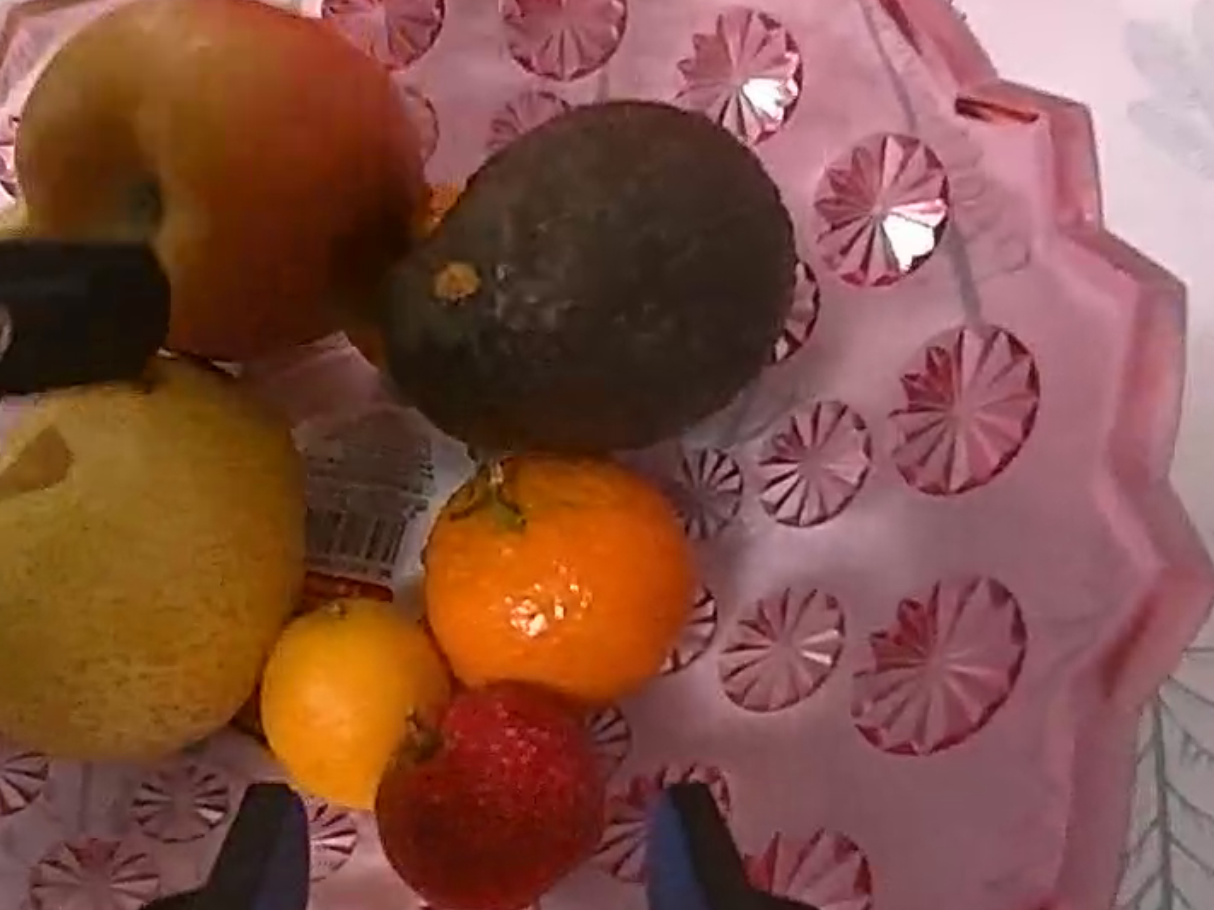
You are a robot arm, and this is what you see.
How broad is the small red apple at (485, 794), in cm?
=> 3.6 cm.
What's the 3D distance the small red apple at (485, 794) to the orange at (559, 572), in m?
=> 0.036 m.
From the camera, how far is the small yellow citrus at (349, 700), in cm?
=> 16.3 cm.
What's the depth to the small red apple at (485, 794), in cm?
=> 14.2 cm.
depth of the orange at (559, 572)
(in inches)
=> 6.2 in.
